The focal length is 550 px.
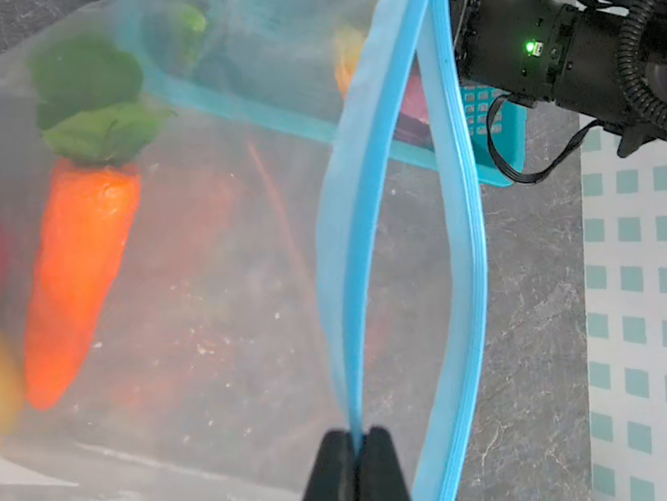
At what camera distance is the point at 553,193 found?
694 mm

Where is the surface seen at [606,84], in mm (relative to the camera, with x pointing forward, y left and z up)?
(285, -148, 85)

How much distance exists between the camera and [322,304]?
75 millimetres

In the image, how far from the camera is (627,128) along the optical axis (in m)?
0.282

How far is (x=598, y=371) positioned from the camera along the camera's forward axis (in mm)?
764

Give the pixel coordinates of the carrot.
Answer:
[79,270]

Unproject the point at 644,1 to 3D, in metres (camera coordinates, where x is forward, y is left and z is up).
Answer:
(0.248, -0.151, 0.113)

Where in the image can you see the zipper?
(349, 219)

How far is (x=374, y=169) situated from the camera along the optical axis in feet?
0.251

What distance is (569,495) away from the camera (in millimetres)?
696

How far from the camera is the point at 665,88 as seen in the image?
0.252 metres

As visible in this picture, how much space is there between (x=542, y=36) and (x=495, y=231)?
1.128ft

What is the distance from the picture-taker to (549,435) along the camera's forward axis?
676 mm
